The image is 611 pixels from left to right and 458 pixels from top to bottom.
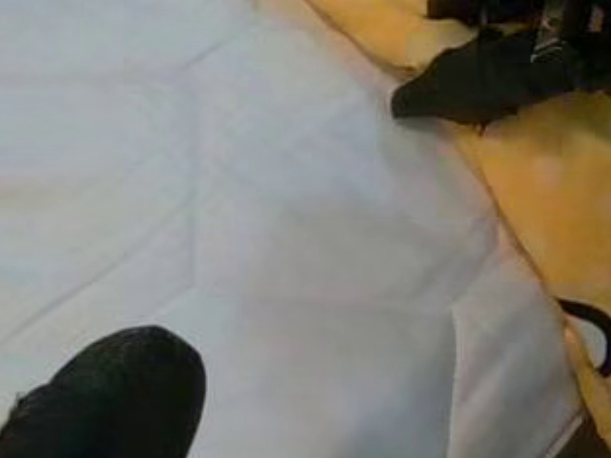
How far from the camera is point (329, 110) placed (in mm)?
299

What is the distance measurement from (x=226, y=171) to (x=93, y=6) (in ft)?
0.314

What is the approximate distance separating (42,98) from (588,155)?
20.1cm

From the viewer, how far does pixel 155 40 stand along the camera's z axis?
320mm

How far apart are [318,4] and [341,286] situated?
0.374ft

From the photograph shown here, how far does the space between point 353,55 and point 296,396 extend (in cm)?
13.1

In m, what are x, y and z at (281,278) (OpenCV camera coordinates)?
(-0.008, 0.017, 0.273)

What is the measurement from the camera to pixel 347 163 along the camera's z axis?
0.291m

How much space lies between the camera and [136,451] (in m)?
0.080

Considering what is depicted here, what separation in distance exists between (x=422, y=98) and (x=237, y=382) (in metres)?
0.117

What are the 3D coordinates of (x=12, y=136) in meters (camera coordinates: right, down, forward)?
(-0.105, -0.033, 0.305)

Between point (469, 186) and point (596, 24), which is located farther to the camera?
point (469, 186)

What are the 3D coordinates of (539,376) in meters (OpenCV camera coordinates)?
(0.091, 0.057, 0.299)

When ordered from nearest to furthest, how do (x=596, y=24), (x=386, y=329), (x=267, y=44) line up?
(x=596, y=24) < (x=386, y=329) < (x=267, y=44)

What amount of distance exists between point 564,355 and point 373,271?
0.091 m

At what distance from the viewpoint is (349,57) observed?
308mm

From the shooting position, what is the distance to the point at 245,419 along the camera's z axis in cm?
25.5

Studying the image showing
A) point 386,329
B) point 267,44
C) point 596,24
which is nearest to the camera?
point 596,24

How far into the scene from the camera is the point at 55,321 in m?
0.267

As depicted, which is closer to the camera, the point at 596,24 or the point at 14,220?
the point at 596,24

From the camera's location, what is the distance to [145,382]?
3.46 inches

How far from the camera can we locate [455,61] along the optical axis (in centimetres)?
26.7
